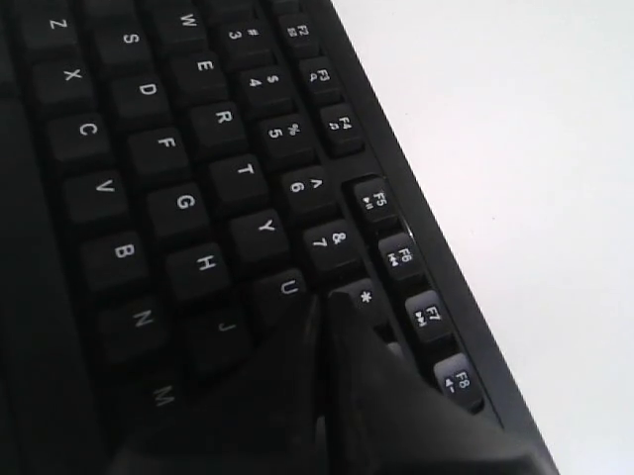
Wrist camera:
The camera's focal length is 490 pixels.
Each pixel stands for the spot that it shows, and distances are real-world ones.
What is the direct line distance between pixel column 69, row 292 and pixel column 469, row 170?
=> 147 millimetres
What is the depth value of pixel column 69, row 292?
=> 122 millimetres
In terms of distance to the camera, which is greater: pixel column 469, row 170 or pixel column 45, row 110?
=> pixel column 469, row 170
